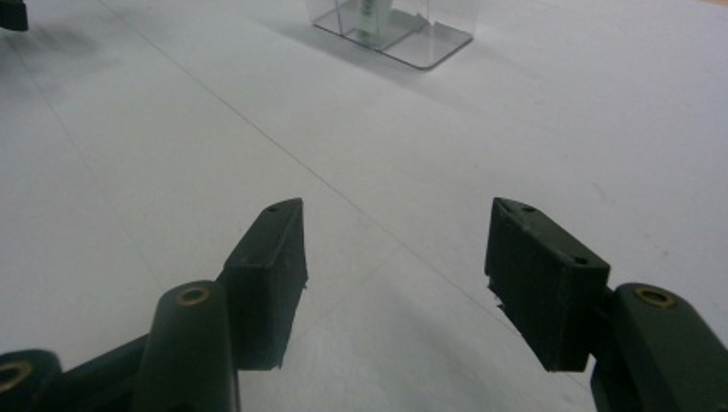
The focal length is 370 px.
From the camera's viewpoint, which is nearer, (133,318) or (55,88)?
(133,318)

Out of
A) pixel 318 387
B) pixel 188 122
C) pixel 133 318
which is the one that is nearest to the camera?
pixel 318 387

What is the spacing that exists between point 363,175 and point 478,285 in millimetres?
81

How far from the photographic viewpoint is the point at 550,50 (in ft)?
0.823

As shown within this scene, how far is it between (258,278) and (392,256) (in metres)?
0.100

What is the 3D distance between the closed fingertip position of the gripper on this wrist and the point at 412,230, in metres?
0.062

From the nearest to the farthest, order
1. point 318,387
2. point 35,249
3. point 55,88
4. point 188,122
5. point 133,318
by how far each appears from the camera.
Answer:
point 318,387 < point 133,318 < point 35,249 < point 188,122 < point 55,88

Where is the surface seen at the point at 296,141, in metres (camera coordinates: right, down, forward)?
(-0.040, -0.038, 0.221)

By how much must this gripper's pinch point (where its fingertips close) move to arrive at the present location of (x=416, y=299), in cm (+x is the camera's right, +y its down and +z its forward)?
(1.3, 3.2, 3.9)

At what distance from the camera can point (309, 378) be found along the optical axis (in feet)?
0.449

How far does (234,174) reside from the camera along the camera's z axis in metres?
0.210

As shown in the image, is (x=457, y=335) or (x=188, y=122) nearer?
(x=457, y=335)

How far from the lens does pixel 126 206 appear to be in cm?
20.3

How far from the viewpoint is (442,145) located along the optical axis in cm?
20.5

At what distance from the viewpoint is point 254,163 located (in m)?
0.213

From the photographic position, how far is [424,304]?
149mm

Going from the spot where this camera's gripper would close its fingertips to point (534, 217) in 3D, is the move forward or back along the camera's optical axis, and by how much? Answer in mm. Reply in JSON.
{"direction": "back", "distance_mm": 25}

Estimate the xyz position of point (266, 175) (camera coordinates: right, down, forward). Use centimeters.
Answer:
(-5.3, -1.6, 20.6)

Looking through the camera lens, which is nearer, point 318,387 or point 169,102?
point 318,387

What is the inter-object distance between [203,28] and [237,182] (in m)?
0.212

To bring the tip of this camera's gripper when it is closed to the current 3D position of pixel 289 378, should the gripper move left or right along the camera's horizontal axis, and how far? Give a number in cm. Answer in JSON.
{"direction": "left", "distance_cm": 3.6}

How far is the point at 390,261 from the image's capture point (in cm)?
16.3

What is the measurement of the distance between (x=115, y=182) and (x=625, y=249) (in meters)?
0.264

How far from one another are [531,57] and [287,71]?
16.9 centimetres

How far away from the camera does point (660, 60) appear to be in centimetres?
23.2

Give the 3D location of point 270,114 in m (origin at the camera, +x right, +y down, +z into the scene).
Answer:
(-0.060, -0.059, 0.241)

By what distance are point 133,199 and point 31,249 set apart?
53 mm
